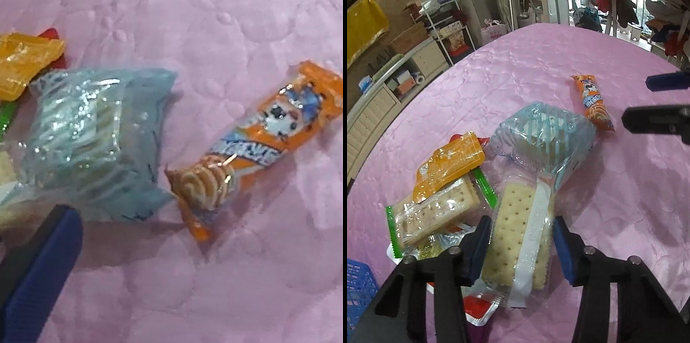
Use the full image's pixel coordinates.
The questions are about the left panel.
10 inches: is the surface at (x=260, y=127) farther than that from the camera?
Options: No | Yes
No

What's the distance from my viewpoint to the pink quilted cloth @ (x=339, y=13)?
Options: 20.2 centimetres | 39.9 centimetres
20.2 centimetres

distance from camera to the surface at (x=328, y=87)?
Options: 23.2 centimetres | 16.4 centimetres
16.4 centimetres

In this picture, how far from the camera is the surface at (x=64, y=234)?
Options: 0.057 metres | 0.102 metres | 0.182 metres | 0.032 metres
0.102 metres

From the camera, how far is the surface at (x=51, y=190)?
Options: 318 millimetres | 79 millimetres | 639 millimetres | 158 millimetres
158 millimetres

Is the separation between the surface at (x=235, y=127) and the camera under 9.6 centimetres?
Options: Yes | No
No

